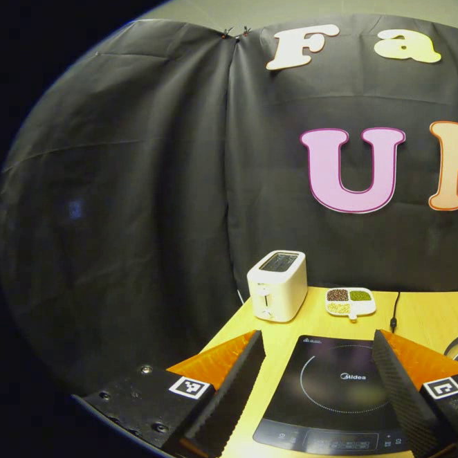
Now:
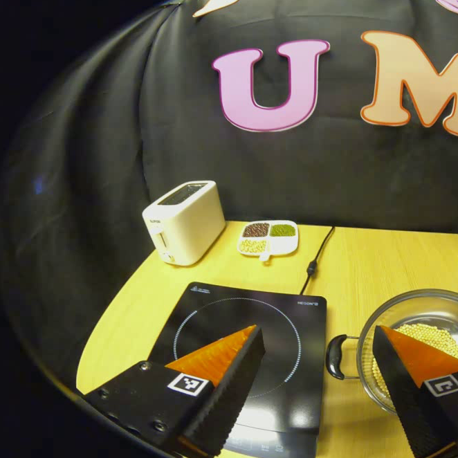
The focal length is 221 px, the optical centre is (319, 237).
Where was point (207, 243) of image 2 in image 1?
[298, 305]
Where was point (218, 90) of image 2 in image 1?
[307, 167]
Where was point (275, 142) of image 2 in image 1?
[355, 220]
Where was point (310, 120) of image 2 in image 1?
[388, 205]
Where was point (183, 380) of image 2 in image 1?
on the gripper
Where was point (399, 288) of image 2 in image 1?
[457, 333]
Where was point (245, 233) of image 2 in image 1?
[329, 297]
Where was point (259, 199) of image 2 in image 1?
[335, 268]
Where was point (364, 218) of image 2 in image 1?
[424, 283]
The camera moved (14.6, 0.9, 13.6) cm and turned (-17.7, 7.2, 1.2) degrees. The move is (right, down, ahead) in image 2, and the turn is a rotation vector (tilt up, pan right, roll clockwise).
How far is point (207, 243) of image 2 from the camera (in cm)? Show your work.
In image 1: (298, 305)
Lens distortion: too large to triangulate
Depth ≈ 52.2 cm
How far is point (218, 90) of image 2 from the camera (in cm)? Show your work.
In image 1: (307, 167)
Lens distortion: too large to triangulate
Depth ≈ 41.1 cm
